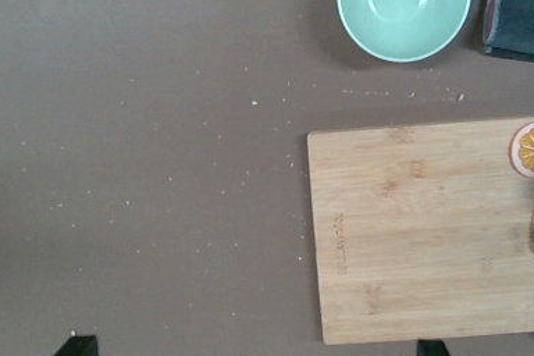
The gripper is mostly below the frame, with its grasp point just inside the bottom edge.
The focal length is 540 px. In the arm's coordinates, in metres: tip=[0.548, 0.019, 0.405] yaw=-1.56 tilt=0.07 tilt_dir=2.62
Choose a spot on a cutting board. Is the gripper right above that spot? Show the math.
Cutting board: pixel (423, 206)
Spot straight below the gripper: (298, 144)
Error right in the picture ≈ 0.129 m
Error up in the picture ≈ -0.062 m
Picture right, in the arm's axes = (cos(yaw), sin(yaw)) = (cos(-1.56), sin(-1.56)) = (0.011, -1.000)
Picture up, in the arm's axes = (-sin(yaw), cos(yaw)) = (1.000, 0.011)
Move = error right × picture right + error up × picture up = 0.129 × (0.011, -1.000) + (-0.062) × (1.000, 0.011) = (-0.061, -0.130) m
New position = tip + move = (0.548, 0.019) + (-0.061, -0.130) = (0.487, -0.111) m
Distance to move = √((-0.061)² + (-0.130)²) = 0.144 m
Lined up (within 0.02 m)? 0.144 ≥ 0.02, so no
